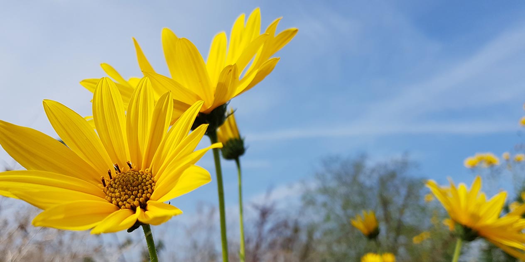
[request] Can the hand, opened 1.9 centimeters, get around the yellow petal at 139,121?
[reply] yes
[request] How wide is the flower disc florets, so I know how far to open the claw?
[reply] about 1.7 centimeters
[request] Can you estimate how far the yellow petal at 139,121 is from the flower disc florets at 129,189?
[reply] about 2.4 centimeters
